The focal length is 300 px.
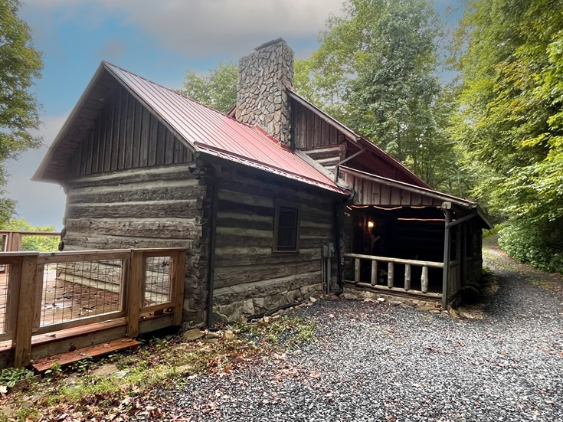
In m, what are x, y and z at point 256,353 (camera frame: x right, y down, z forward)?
(-0.41, 2.34, 4.97)

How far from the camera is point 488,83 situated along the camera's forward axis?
13116 millimetres

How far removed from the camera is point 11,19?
1270cm

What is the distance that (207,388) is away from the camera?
3.77 metres

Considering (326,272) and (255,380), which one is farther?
(326,272)

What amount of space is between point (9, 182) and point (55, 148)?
26.3 feet

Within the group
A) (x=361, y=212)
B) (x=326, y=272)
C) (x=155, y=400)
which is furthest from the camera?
(x=361, y=212)

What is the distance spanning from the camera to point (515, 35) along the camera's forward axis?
468 inches

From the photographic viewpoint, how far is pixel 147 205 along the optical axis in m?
6.80

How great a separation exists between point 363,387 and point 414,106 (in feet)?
60.0

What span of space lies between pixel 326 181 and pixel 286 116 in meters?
3.53

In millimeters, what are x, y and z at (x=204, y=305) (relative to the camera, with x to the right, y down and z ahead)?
(-1507, 1835, 5816)

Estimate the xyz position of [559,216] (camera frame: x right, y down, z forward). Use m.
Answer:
(10.95, 0.21, 12.12)

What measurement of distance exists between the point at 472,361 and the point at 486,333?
1956 mm

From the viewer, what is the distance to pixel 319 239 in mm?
9156

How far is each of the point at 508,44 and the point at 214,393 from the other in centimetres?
1590

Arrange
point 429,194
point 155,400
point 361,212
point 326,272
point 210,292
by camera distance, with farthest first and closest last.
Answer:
1. point 361,212
2. point 326,272
3. point 429,194
4. point 210,292
5. point 155,400

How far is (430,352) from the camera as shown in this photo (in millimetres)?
5310

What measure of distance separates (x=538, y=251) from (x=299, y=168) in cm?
1363

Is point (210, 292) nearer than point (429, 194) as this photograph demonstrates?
Yes

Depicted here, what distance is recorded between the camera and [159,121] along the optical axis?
21.5 feet

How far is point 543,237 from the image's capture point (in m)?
14.4

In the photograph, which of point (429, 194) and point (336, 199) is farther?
point (336, 199)
